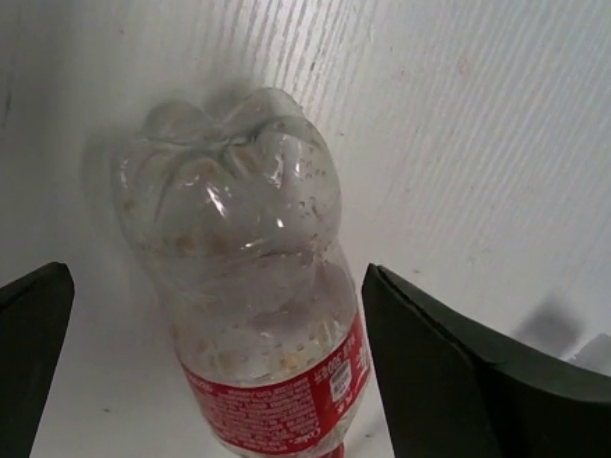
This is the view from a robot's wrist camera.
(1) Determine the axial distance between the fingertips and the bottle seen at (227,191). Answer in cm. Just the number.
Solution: 0.5
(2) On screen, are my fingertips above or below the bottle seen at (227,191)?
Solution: Below.
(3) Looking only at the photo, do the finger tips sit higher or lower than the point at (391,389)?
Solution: Higher.
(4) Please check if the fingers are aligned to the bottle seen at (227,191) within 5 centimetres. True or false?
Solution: True.
